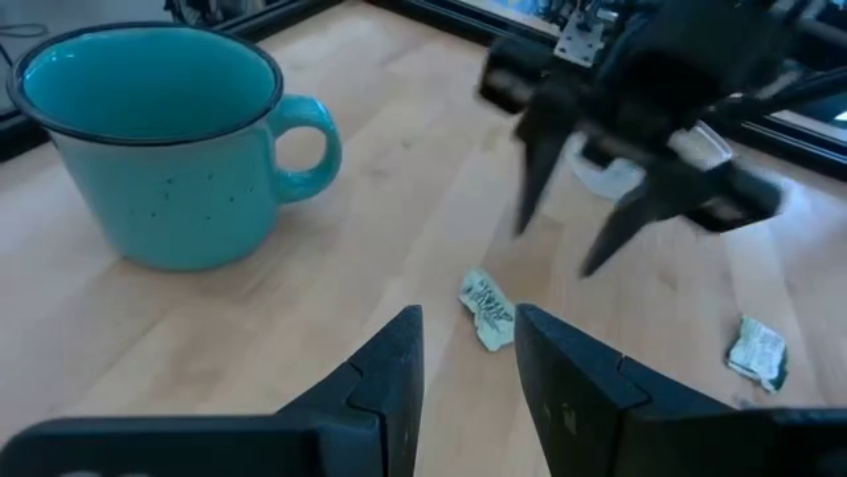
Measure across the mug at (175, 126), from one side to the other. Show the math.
True span ≈ 11.3 cm
Edges: (81, 192), (272, 59)
Span in the image = sqrt((272 - 81)^2 + (192 - 59)^2) = 233 px
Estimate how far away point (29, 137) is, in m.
0.28
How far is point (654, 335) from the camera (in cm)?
28.5
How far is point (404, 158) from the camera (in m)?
0.36
